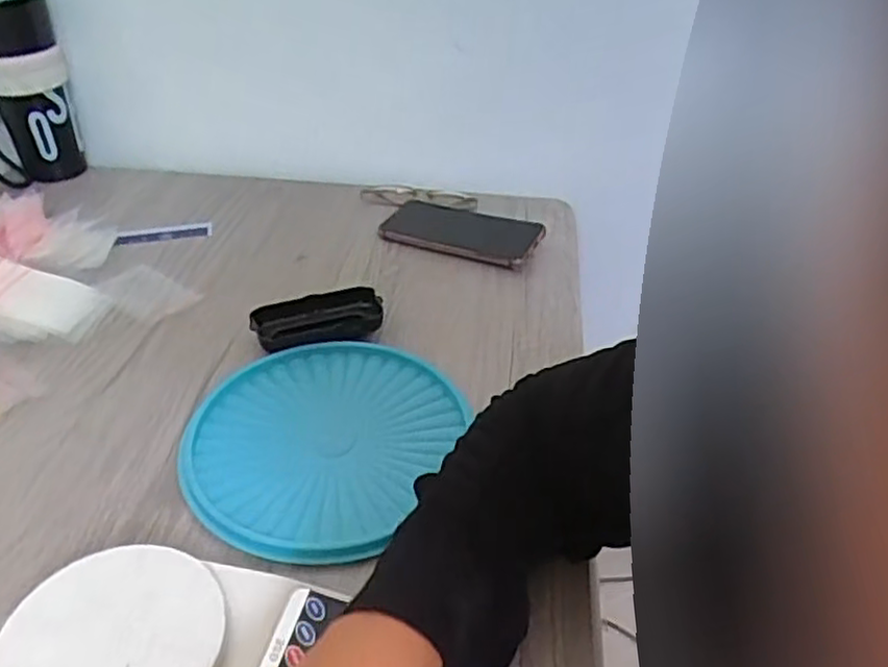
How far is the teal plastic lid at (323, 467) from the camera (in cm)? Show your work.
Opposite edges: (183, 432), (465, 430)
Actual size across the view: about 20.7 cm
Apparent size = sqrt((465 - 183)^2 + (432 - 430)^2) = 282 px
Focal length: about 720 px
Distance = focal length * actual size / apparent size = 720 * 20.7 / 282 = 52.9 cm
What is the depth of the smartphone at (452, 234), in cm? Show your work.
Opposite edges: (384, 220), (534, 248)
Actual size across the view: about 16.2 cm
Apparent size = sqrt((534 - 384)^2 + (248 - 220)^2) = 153 px
Distance = focal length * actual size / apparent size = 720 * 16.2 / 153 = 76.2 cm
